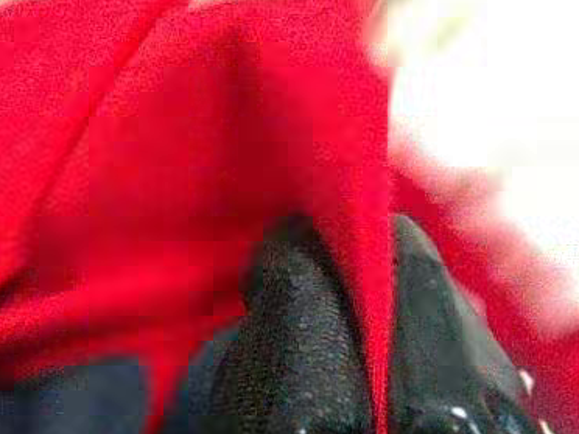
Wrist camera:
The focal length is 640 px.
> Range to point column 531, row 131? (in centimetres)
Roughly 17.4 centimetres
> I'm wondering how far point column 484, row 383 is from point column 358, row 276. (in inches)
Roughly 0.6 inches
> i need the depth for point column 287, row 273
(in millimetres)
Roughly 68 millimetres
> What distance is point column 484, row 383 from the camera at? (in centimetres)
Roughly 6.1 centimetres
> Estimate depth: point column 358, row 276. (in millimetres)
Roughly 67 millimetres
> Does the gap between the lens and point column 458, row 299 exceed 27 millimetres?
Yes
